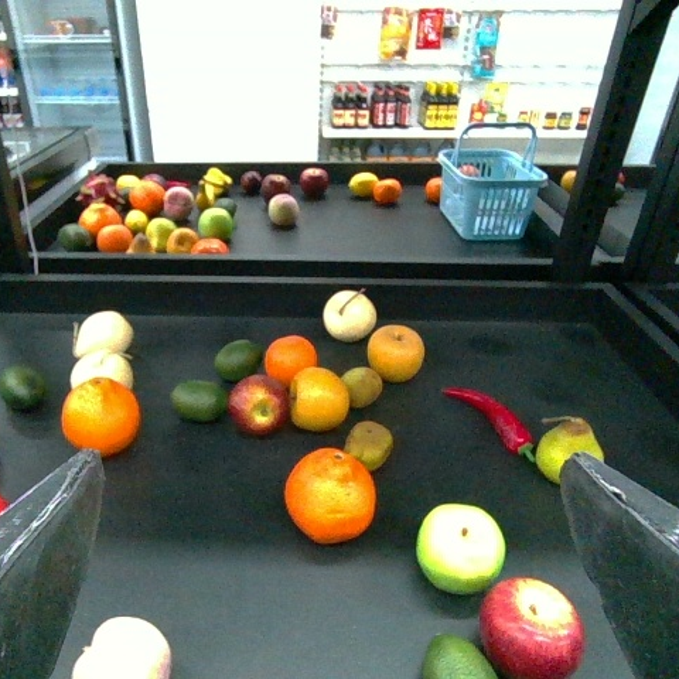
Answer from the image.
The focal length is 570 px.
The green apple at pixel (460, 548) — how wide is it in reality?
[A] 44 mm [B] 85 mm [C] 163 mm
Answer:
[B]
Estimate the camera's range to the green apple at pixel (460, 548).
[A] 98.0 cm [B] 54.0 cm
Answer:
[B]
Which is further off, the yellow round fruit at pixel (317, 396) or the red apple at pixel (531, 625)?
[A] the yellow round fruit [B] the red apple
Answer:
[A]
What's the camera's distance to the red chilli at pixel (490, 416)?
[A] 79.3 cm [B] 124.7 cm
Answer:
[A]
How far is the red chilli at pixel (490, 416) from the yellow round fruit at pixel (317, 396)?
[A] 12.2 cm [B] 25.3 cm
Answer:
[B]
